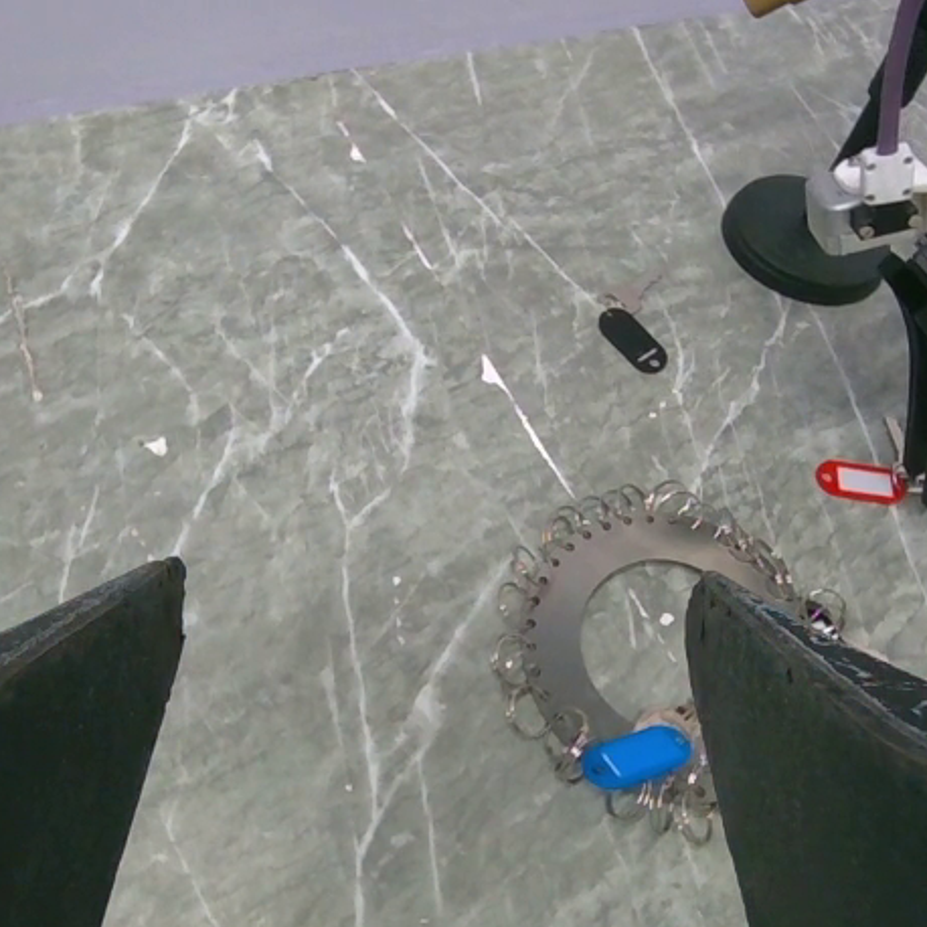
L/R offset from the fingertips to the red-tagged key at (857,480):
Right by 8.5 in
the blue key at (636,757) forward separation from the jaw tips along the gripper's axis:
2.3 in
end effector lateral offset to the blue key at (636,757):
Right by 2.9 in
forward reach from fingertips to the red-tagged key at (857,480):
8.7 in
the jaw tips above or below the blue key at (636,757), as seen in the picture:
Above
